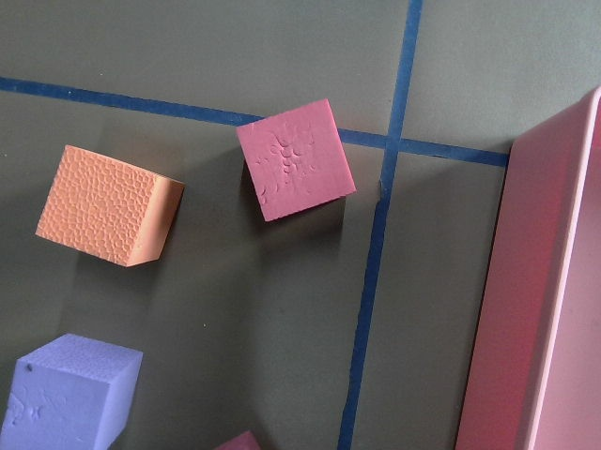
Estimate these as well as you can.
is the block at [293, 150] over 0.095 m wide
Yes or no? no
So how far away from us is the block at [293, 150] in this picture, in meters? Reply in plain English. Approximately 0.268 m.
